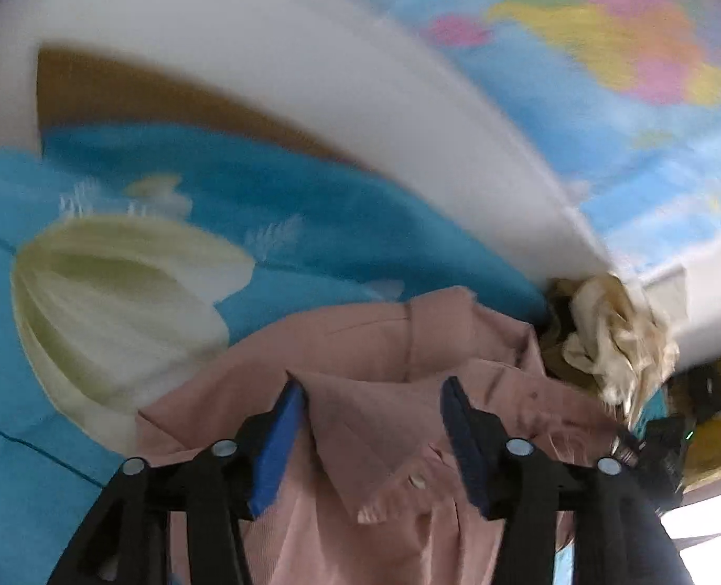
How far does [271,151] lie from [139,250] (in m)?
0.12

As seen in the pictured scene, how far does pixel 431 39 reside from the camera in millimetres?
158

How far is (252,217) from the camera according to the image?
0.24 metres

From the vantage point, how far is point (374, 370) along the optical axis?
0.20 meters

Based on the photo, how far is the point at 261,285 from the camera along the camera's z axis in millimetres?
200

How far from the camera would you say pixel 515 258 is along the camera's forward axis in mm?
343

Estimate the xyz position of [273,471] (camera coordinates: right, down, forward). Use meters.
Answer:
(-0.026, 0.051, 0.080)

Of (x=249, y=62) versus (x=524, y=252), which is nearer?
(x=249, y=62)

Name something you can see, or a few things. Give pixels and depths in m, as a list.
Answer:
- blue bed (318, 217): 0.263 m

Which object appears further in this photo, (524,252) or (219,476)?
(524,252)

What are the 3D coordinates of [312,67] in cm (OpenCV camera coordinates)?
(-3.6, -16.0, 18.5)

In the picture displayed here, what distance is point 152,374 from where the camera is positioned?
0.473ft

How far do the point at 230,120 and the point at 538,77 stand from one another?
234 millimetres

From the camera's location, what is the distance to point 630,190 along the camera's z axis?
0.22 metres

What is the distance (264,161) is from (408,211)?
0.13 m

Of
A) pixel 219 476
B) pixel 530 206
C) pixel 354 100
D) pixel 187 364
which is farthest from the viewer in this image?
pixel 530 206

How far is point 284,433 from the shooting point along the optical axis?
95 mm

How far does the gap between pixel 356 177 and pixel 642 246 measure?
1.178ft
